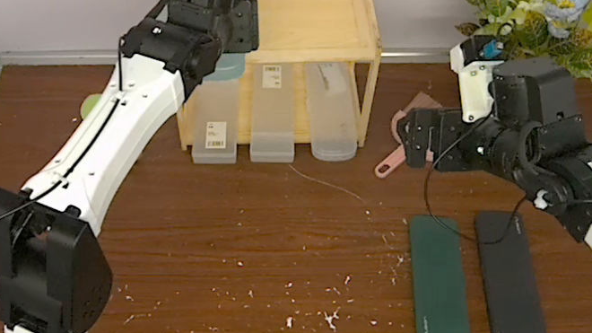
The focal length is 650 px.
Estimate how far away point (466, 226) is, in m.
1.004
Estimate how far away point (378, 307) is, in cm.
92.3
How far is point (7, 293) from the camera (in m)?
0.564
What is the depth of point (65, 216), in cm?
52.2
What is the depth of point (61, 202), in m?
0.534
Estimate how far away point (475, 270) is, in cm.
95.2
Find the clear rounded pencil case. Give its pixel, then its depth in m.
(331, 88), 1.146 m
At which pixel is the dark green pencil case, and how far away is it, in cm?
(439, 276), 94.7 cm
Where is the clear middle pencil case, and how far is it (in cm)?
(272, 87), 113.4 cm
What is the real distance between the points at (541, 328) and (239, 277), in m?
0.422
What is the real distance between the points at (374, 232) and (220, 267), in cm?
24.2
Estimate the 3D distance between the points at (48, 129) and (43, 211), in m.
0.624
